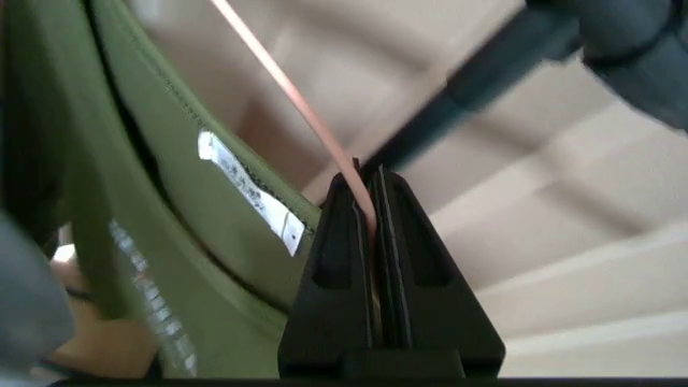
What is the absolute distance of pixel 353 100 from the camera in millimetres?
409

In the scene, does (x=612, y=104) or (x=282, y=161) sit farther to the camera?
(x=282, y=161)

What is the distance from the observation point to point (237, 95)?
1.501 ft

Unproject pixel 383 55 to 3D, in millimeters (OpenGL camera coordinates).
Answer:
(39, 144, -358)

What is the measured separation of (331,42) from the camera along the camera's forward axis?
14.42 inches

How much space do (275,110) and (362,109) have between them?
118mm

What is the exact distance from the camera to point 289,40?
1.229 ft

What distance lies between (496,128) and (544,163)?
0.248ft

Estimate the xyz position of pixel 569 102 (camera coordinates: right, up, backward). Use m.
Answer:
(0.217, 0.091, -0.339)

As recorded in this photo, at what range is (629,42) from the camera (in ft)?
0.43

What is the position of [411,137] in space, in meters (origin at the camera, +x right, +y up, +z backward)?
(0.032, 0.029, -0.172)

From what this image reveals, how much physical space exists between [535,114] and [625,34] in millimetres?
250

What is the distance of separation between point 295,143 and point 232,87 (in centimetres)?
10.7

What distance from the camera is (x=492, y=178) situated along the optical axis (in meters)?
0.44

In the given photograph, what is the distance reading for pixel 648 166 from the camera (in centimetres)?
37.5

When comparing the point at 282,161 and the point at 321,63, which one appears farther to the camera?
the point at 282,161

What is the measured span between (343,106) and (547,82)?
0.21 m

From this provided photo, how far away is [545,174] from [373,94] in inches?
8.74

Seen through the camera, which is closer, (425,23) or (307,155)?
(425,23)

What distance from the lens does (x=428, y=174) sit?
1.501ft

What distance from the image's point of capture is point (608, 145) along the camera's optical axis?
36.6 centimetres
